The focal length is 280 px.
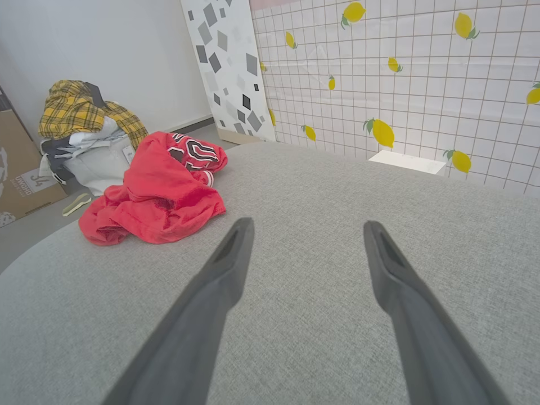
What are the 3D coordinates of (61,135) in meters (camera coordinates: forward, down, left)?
(1.218, -0.279, 0.859)

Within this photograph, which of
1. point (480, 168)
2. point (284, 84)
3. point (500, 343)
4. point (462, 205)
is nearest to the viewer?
point (500, 343)

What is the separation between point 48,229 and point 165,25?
133.7cm

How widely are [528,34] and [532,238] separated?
23.48 inches

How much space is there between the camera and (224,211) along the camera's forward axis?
0.35 m

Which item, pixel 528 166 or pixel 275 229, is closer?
pixel 275 229

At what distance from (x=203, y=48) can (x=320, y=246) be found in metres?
1.47

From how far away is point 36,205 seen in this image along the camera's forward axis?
4.852 ft

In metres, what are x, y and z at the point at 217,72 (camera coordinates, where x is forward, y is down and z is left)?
(1.443, -0.665, 0.263)

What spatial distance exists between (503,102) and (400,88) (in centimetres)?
27.3

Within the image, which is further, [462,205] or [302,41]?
[302,41]

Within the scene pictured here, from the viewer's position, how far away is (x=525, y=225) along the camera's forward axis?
243mm

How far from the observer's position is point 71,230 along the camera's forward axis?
1.443ft

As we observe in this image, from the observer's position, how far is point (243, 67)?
127.3 centimetres

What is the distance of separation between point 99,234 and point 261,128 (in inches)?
44.67

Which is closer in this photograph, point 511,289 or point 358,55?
point 511,289

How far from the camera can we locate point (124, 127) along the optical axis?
1.38m

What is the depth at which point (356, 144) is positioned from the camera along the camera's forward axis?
1.03 metres

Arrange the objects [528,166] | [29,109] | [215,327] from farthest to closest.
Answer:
[29,109] > [528,166] > [215,327]

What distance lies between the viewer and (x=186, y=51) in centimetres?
187.7

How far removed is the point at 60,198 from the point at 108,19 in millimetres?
1010

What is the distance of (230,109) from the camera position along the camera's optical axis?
1522 millimetres

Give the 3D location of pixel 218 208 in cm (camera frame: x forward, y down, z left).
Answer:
(35.2, 0.8, 6.2)
